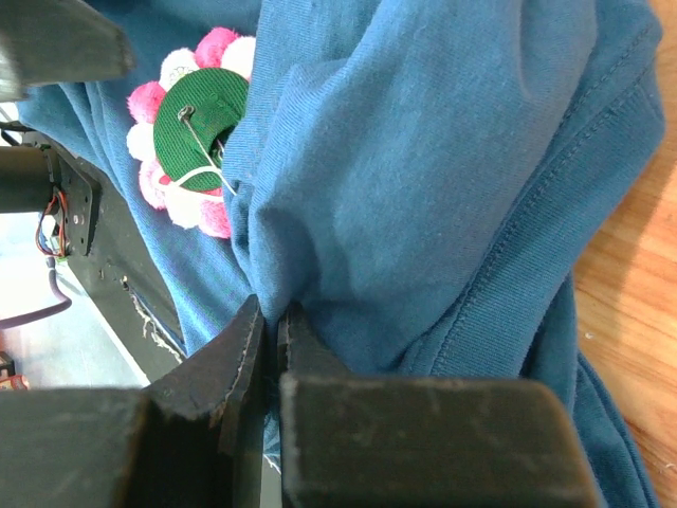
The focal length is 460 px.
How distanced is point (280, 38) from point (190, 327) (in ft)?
0.33

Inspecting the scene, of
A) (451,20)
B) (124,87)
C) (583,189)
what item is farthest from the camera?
(124,87)

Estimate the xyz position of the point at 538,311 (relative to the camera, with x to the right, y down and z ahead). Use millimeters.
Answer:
(50, 15, 120)

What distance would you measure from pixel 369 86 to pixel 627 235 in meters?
0.09

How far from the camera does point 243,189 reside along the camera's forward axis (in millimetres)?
124

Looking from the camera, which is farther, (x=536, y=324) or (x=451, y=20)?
(x=536, y=324)

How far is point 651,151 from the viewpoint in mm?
120

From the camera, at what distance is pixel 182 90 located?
0.471 ft

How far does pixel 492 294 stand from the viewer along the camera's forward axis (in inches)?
4.72

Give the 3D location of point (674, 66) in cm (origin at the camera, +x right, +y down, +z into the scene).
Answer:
(8.7, -4.9, 12.7)

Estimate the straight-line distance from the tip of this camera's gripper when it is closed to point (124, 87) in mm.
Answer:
115

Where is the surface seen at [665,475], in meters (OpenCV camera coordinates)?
(0.092, 0.063, 0.138)

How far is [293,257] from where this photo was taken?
4.51 inches

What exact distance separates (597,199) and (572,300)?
32mm

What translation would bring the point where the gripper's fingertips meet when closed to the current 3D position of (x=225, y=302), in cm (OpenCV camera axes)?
(-1.8, -0.1, 0.4)

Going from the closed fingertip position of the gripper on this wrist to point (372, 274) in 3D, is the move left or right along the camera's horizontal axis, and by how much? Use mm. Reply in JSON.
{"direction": "right", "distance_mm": 29}

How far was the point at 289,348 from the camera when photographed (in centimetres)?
9.6

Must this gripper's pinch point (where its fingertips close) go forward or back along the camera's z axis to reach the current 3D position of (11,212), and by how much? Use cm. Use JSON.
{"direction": "forward", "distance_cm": 24.3}

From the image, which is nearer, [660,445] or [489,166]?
[489,166]

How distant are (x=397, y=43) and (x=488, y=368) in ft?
0.27

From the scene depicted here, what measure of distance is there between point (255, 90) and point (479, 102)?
60 mm

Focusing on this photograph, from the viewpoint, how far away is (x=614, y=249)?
14.0cm

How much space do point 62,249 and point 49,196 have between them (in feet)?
0.18

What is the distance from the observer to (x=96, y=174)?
0.36 m

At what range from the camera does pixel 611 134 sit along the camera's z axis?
11.7cm

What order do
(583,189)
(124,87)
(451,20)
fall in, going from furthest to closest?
(124,87), (583,189), (451,20)
